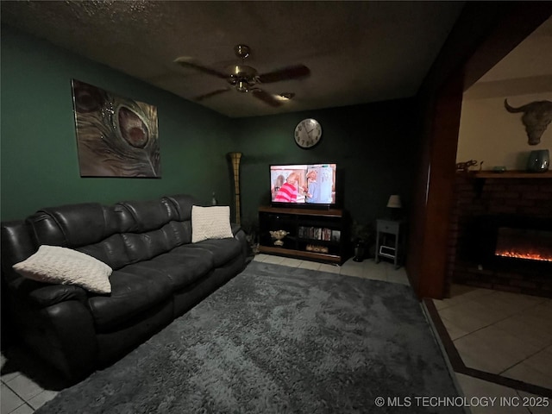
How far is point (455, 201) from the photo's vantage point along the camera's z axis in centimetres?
211

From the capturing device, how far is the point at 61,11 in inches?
60.4

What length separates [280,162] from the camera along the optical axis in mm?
4031

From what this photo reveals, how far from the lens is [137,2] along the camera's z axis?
1.43 m

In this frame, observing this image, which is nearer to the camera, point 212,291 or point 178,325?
point 178,325

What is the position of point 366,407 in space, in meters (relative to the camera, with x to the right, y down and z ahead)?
(0.49, 1.07, 1.21)

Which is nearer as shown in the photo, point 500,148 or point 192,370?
point 192,370

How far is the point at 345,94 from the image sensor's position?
302cm

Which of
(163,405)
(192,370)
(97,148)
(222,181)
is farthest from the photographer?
(222,181)

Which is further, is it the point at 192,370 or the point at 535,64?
the point at 535,64

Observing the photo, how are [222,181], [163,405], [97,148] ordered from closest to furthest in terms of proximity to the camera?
[163,405] < [97,148] < [222,181]

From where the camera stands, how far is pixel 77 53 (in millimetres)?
2053

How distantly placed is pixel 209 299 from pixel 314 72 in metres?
2.60

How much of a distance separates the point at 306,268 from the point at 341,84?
7.78ft

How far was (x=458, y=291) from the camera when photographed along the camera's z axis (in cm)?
238

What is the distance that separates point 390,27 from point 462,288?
8.53 feet

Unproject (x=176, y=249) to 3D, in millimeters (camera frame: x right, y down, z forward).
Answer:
(-1103, 473, 2506)

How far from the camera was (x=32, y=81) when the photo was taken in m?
1.80

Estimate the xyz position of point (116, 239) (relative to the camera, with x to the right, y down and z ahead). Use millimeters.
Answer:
(-1502, 305, 2137)

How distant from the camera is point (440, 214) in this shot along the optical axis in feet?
6.93

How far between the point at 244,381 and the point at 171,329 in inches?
32.5

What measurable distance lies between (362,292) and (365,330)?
0.65 metres

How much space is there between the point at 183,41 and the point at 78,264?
6.03 feet
